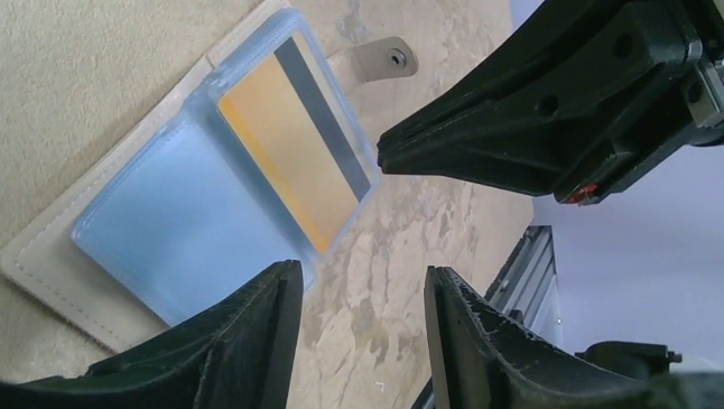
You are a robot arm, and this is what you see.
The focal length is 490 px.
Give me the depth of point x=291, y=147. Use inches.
8.1 inches
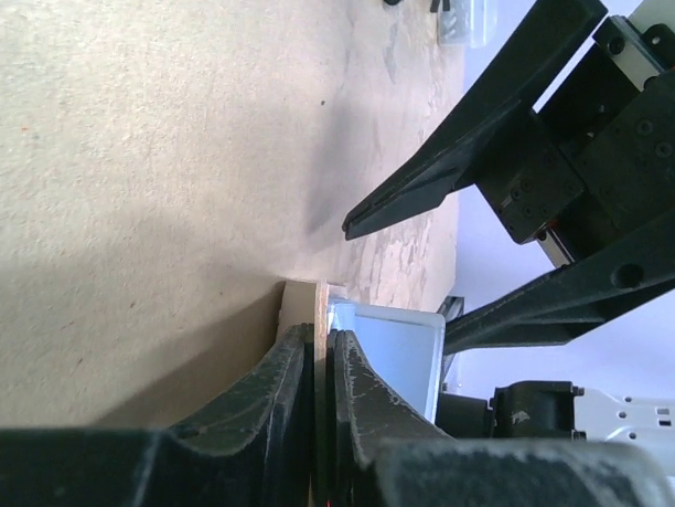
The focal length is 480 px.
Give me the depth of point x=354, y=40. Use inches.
10.5 inches
